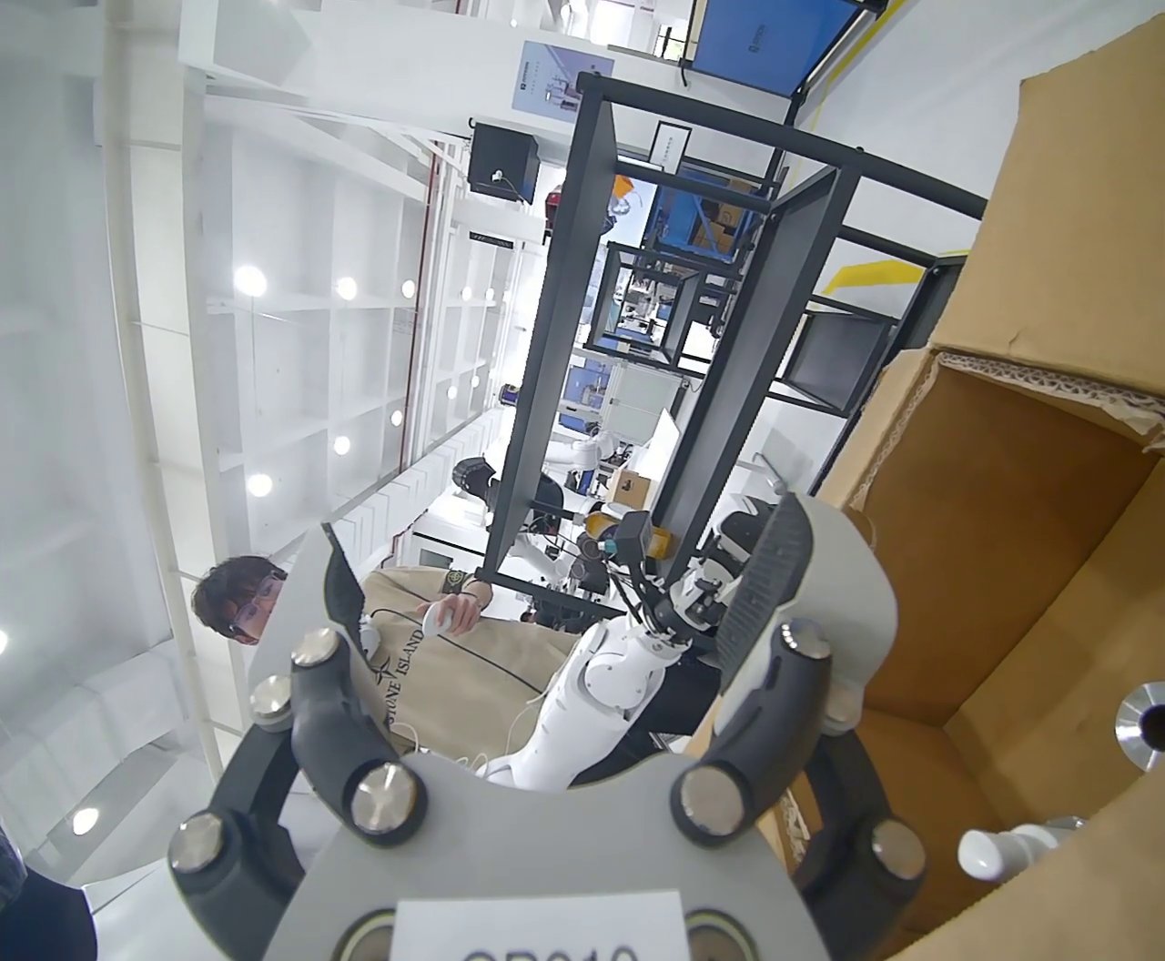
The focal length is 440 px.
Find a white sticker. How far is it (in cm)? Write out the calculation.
Pixel: (604, 925)
Edge pixels: (394, 925), (684, 925)
Size in the image = 684 − 394 = 290 px
True size ≈ 3.1 cm
Depth = focal length × true size / size in the image = 440 × 3.1 / 290 = 4.7 cm
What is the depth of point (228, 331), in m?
3.238
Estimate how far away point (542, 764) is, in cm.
57.4
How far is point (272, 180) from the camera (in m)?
3.173
